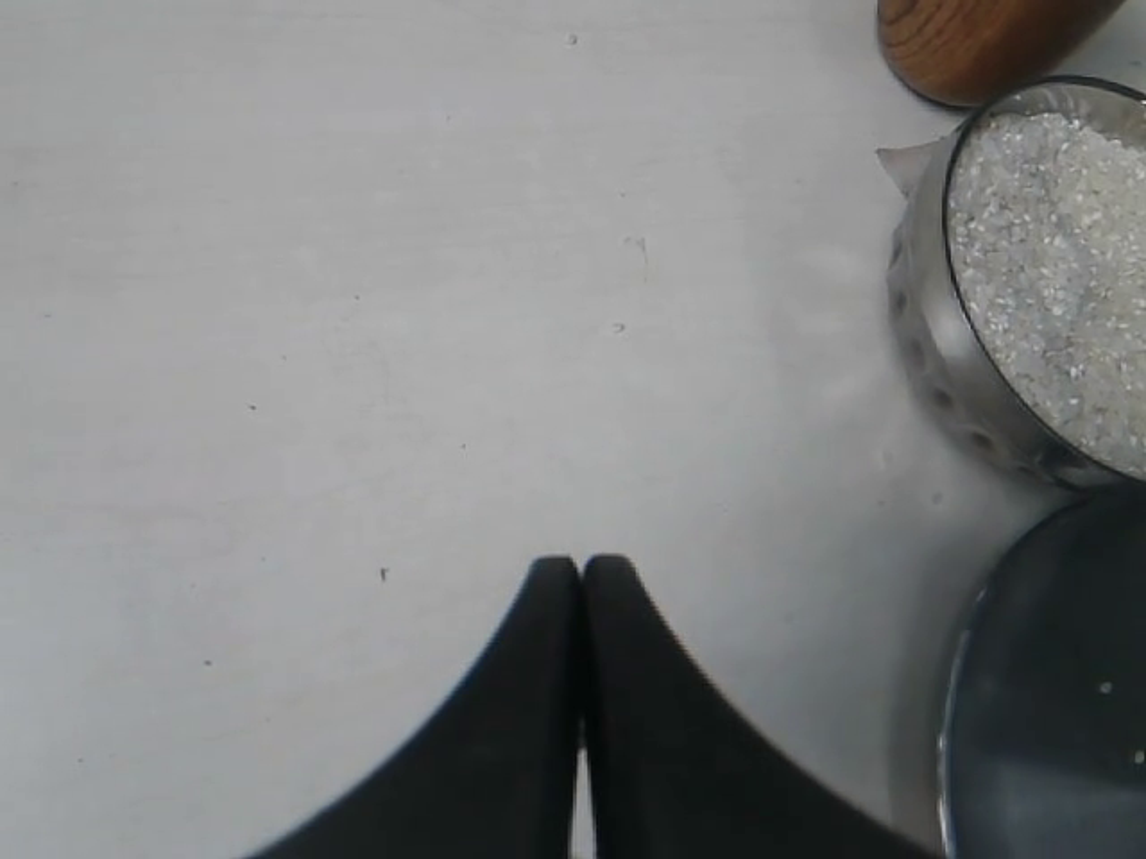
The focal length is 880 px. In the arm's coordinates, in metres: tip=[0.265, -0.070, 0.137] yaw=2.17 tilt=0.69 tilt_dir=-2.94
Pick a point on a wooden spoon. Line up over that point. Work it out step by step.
Wooden spoon: at (960, 52)
Where the gripper would land: (421, 628)
Gap right in the image ~ 0.188 m
Gap up in the image ~ 0.212 m
Image right, in the arm's axes = (cos(yaw), sin(yaw)) = (cos(2.17), sin(2.17)) = (-0.564, 0.826)
Image up, in the arm's axes = (-sin(yaw), cos(yaw)) = (-0.826, -0.564)
Move = gap right * image right + gap up * image up = 0.188 * (-0.564, 0.826) + 0.212 * (-0.826, -0.564) = (-0.281, 0.036) m
Goal = tip + move = (0.265, -0.070) + (-0.281, 0.036) = (-0.016, -0.034) m
Length of the move = sqrt((-0.281)**2 + 0.036**2) = 0.283 m
Lined up before moving (within 0.02 m)? 0.283 >= 0.02, so no
